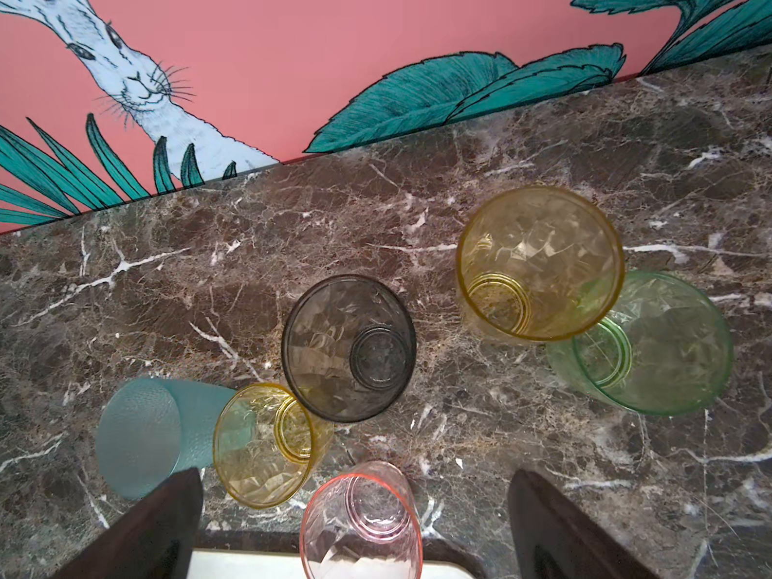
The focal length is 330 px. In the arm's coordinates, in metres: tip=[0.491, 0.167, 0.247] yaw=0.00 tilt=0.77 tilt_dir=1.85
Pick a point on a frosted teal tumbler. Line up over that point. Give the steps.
Frosted teal tumbler: pixel (159, 414)
Where the gripper would land: (414, 425)
Error right in the picture ≈ -0.179 m
Error up in the picture ≈ 0.010 m
Picture right, in the arm's axes = (cos(yaw), sin(yaw)) = (cos(0.00), sin(0.00)) = (1.000, 0.000)
Picture up, in the arm's axes = (-sin(yaw), cos(yaw)) = (0.000, 1.000)
Move = error right × picture right + error up × picture up = -0.179 × (1.000, 0.000) + 0.010 × (0.000, 1.000) = (-0.179, 0.010) m
Goal = tip + move = (0.491, 0.167) + (-0.179, 0.010) = (0.312, 0.177) m
Distance to move = √((-0.179)² + 0.010²) = 0.179 m
Already lined up (within 0.02 m)? 0.179 ≥ 0.02, so no
